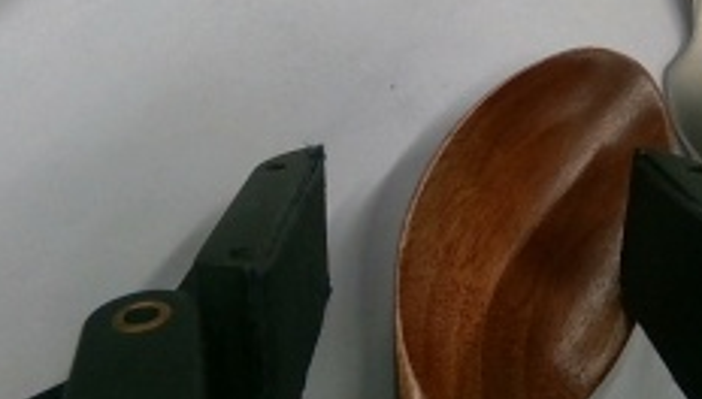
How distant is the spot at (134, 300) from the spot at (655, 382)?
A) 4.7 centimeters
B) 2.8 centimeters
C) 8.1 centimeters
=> C
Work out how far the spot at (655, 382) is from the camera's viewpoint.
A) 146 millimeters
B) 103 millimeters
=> B
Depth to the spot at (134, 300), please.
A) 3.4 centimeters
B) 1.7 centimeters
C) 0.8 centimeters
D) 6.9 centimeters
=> D
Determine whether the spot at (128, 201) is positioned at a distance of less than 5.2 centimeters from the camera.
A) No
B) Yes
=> A
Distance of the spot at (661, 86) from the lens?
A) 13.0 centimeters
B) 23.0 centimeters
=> A
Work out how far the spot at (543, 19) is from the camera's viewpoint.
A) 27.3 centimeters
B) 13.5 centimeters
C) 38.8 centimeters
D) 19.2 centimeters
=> B
